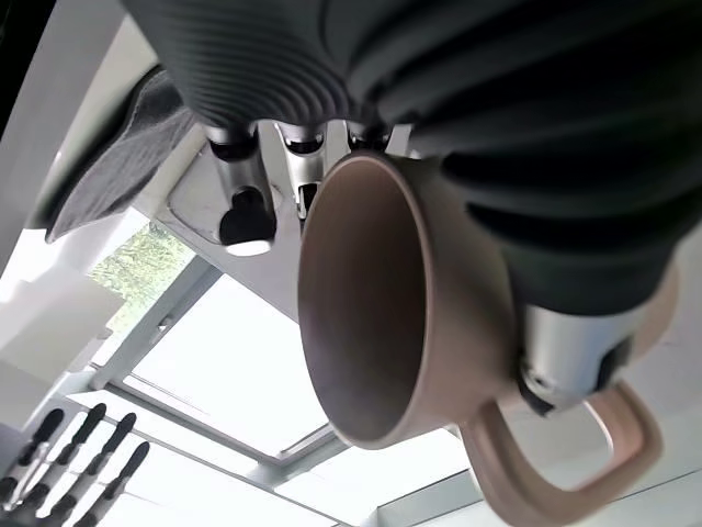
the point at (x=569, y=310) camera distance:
0.07 meters
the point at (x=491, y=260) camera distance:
0.09 meters
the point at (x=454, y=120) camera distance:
0.06 meters
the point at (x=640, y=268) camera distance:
0.06 meters
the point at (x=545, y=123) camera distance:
0.05 meters
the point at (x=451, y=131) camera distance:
0.06 meters
